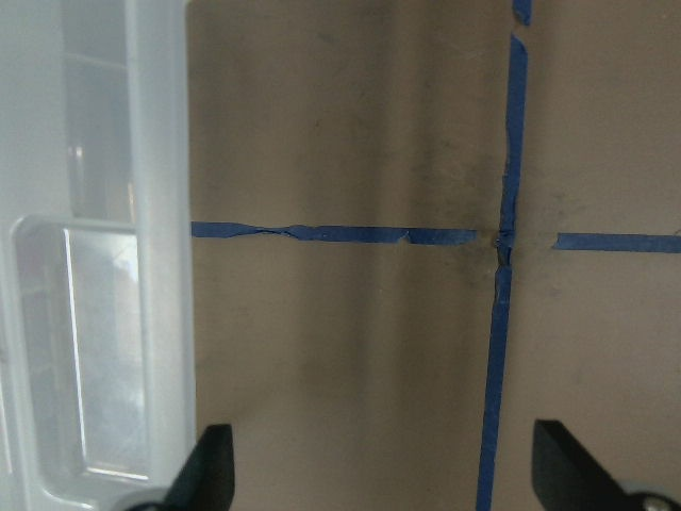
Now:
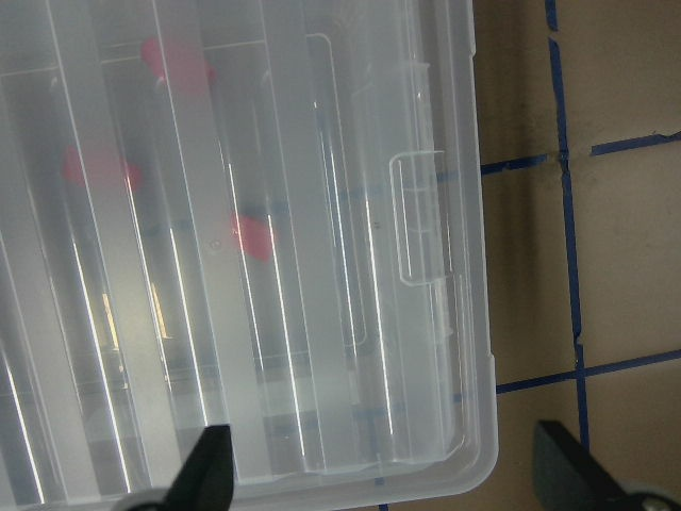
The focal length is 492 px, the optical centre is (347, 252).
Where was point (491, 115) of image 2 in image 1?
[391, 150]
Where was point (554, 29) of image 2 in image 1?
[524, 21]
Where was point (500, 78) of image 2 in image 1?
[416, 91]
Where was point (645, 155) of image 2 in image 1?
[652, 267]
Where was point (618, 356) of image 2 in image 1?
out of view
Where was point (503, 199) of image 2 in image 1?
[393, 287]
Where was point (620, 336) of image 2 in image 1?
out of view
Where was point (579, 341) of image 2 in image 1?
out of view
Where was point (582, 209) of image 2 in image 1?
[522, 330]
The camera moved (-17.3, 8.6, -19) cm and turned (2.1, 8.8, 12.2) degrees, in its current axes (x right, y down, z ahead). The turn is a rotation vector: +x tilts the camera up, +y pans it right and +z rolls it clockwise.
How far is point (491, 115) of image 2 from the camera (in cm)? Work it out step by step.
Match in image 1: (391, 150)
Lens distortion: small
Corrected for the turn = (391, 150) rotated by (-2.1, -8.8, -12.2) degrees = (295, 170)
Parallax in x = 295 - 491 = -196 px
Pixels from centre = 295 - 347 = -52 px
Depth = (focal length * move right - pixels from centre * move ahead) / parallax = (492 * (-17.3) - (-52) * (-19)) / (-196) = (-8511.6 - 988) / (-196) = -9499.6 / (-196) = 48.5 cm
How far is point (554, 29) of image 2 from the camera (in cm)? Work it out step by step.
Match in image 1: (524, 21)
Lens distortion: small
Corrected for the turn = (524, 21) rotated by (-2.1, -8.8, -12.2) degrees = (393, 27)
Parallax in x = 393 - 554 = -161 px
Pixels from centre = 393 - 347 = 46 px
Depth = (focal length * move right - pixels from centre * move ahead) / parallax = (492 * (-17.3) - 46 * (-19)) / (-161) = (-8511.6 - (-874)) / (-161) = -7637.6 / (-161) = 47.4 cm
